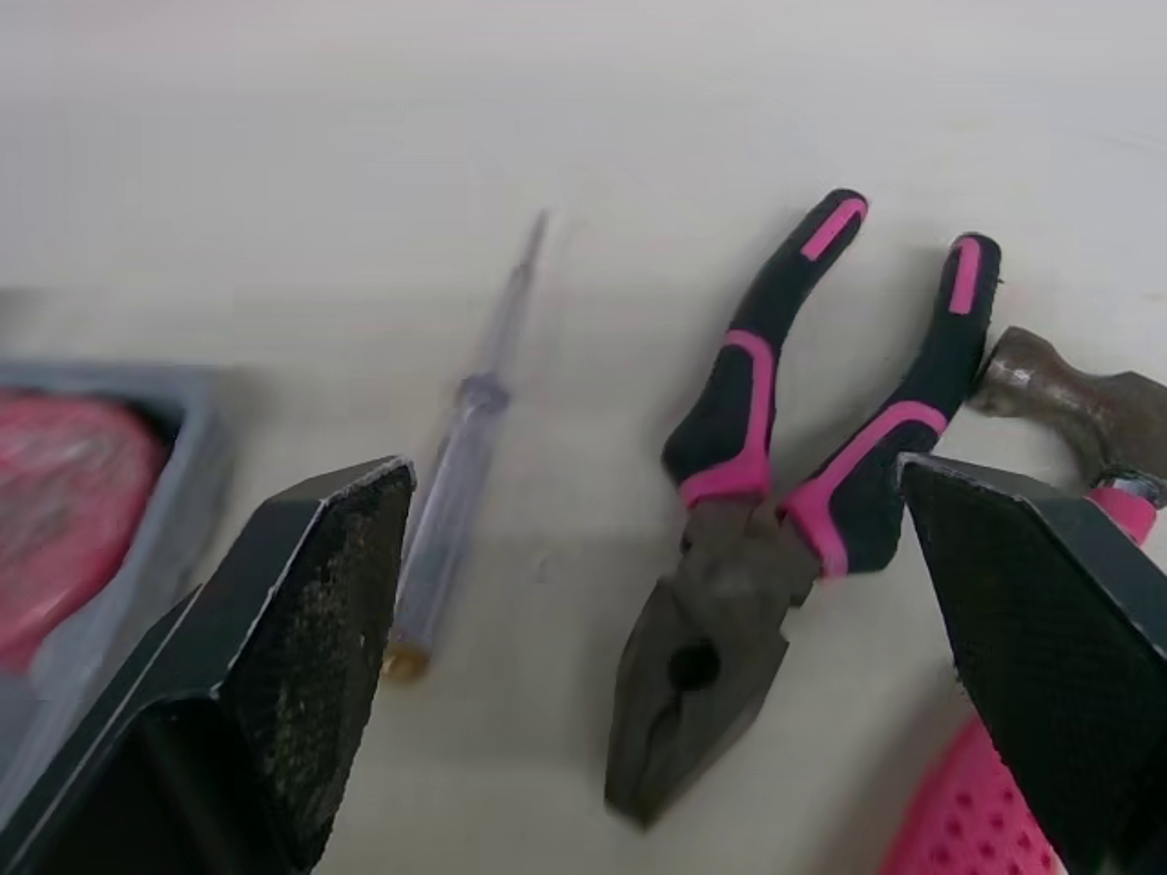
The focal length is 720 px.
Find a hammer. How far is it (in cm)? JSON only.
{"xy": [1078, 418], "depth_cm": 15.4}
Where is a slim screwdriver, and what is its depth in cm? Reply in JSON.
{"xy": [460, 476], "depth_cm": 16.6}
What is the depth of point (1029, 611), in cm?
7.2
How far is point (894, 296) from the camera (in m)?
0.187
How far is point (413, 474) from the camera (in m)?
0.107
